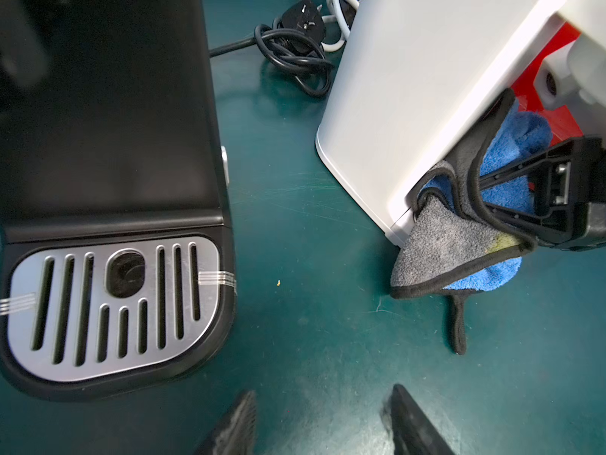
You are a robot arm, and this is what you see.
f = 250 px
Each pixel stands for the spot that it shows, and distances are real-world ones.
Tell me how far it is between the spot at pixel (39, 354) and the spot at pixel (536, 209).
Answer:
about 31.6cm
which is nearer, the spot at pixel (430, 101) or the spot at pixel (310, 27)
Answer:
the spot at pixel (430, 101)
Need depth of the spot at pixel (536, 209) from the camera.
Answer:
about 17.7cm
Range to the spot at pixel (70, 366)?
Answer:
about 13.3cm
In the actual world, the spot at pixel (310, 27) is how far from the spot at pixel (70, 366)?
Answer:
about 31.8cm
